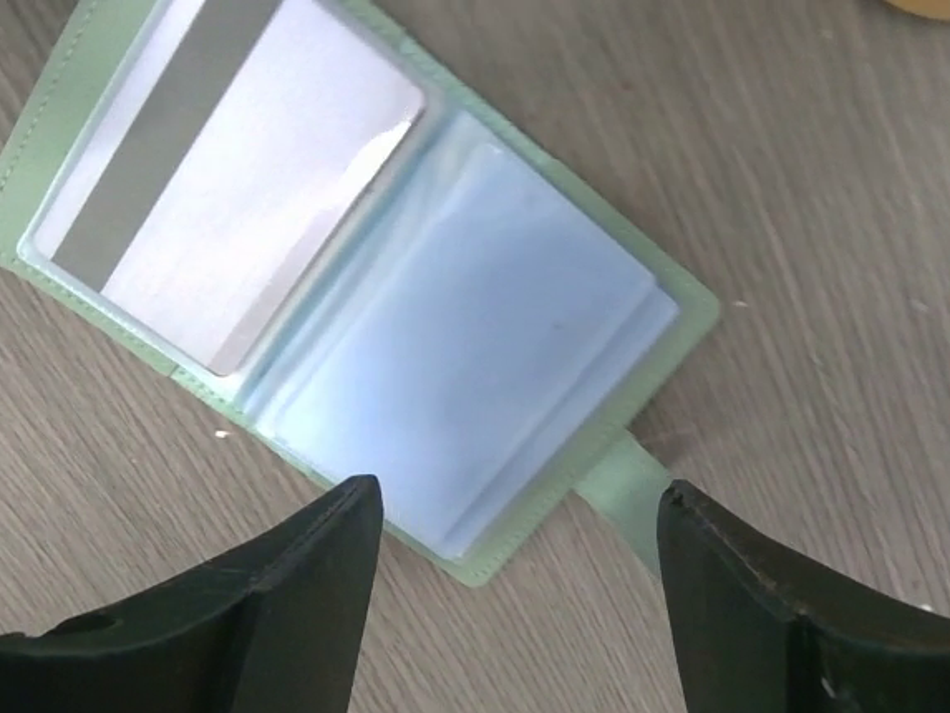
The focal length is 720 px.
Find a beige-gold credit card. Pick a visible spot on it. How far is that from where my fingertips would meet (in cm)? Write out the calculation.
Where the fingertips would meet: pixel (514, 494), depth ≈ 14.9 cm
Beige-gold credit card: pixel (261, 111), depth ≈ 16.0 cm
Forward = object depth - fingertip depth = 16.0 - 14.9 = 1.1 cm
Right of the fingertips ≈ -5.7 cm
Down from the fingertips ≈ -8.4 cm
Distance = √(forward² + right² + down²) = √(1.1² + (-5.7)² + (-8.4)²) = 10.2 cm
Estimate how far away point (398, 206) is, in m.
0.168
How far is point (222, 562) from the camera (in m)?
0.096
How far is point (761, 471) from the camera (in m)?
0.201
